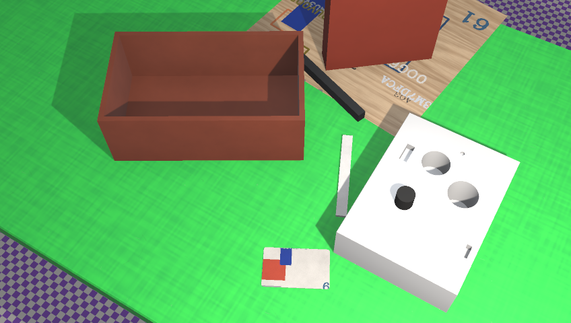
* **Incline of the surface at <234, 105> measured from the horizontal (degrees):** 0
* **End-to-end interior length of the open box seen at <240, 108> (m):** 0.254
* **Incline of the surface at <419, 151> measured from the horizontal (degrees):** 0
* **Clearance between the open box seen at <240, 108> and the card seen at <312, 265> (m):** 0.135
